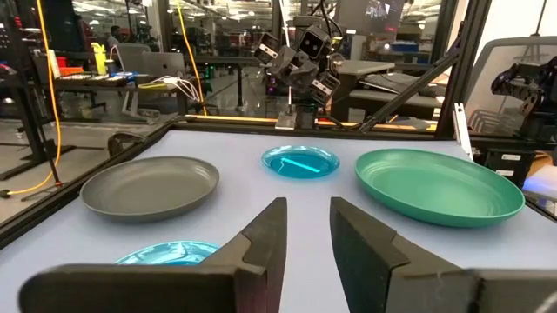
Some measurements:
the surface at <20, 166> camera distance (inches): 93.2
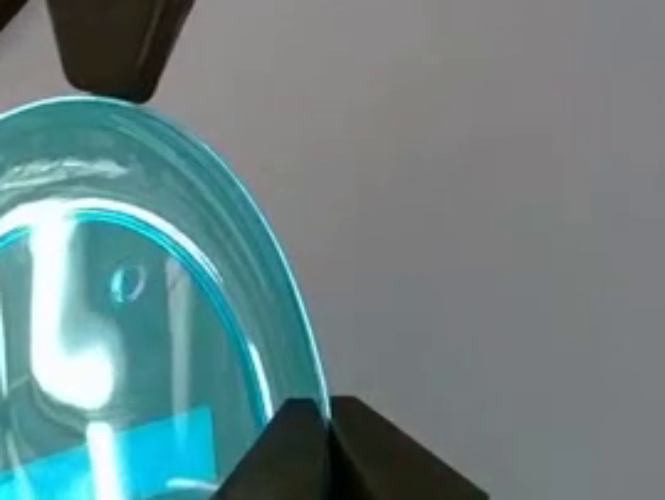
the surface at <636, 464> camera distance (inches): 7.4
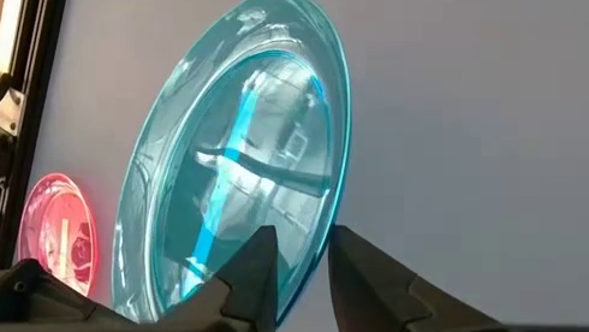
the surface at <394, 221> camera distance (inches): 8.4
